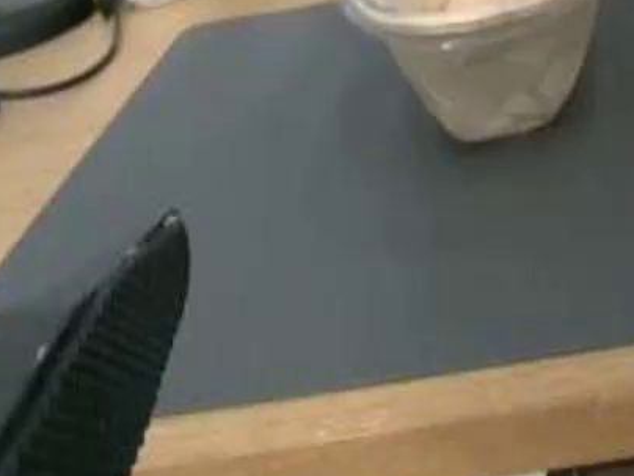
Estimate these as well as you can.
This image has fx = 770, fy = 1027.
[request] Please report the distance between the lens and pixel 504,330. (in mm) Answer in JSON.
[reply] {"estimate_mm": 269}
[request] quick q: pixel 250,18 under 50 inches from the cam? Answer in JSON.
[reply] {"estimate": true}
